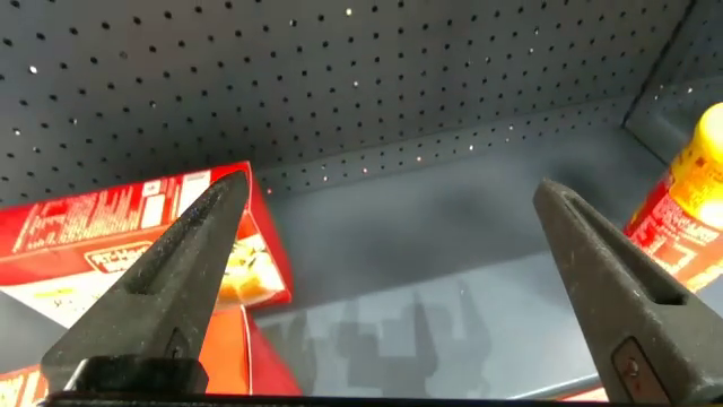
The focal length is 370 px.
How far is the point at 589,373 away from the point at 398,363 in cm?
16.8

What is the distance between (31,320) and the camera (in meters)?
0.368

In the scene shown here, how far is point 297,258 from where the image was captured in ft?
1.340

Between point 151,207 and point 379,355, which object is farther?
point 379,355

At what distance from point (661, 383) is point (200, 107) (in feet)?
1.296

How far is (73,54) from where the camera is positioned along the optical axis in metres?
0.311

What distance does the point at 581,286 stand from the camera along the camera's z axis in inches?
3.81

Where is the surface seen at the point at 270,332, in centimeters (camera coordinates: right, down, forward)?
(-8.8, 12.0, 35.6)

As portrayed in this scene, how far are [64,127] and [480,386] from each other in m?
0.454

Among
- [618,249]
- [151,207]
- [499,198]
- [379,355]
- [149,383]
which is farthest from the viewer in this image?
[499,198]

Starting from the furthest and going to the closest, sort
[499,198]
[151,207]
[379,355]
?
1. [499,198]
2. [379,355]
3. [151,207]

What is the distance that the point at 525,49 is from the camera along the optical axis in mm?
410

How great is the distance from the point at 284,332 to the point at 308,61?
0.268 metres

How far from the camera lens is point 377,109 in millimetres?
424

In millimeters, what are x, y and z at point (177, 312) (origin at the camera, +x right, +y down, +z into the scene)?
(-39, 22, 78)

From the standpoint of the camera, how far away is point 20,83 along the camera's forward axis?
317 millimetres

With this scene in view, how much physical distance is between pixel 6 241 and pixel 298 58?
0.280 meters

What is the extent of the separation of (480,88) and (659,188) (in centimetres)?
22.9

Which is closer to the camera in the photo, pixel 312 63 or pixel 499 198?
pixel 312 63

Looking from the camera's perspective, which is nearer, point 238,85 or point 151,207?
point 151,207

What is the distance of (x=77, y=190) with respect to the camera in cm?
40.1

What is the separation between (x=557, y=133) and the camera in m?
0.519

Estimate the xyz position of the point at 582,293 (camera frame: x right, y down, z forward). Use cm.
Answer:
(5.8, 2.2, 9.6)
